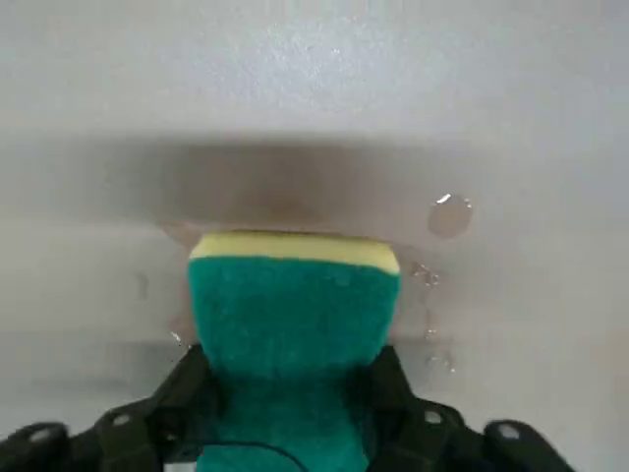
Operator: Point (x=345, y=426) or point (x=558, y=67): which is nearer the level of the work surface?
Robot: Point (x=558, y=67)
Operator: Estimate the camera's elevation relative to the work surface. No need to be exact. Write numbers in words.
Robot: Fourteen centimetres
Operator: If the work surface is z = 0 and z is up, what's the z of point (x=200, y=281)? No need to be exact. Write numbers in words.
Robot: Three centimetres
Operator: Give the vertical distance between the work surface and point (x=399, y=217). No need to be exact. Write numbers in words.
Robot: Zero centimetres
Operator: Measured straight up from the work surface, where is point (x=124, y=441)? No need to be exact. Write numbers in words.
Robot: Seven centimetres
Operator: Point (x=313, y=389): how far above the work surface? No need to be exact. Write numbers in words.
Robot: Three centimetres
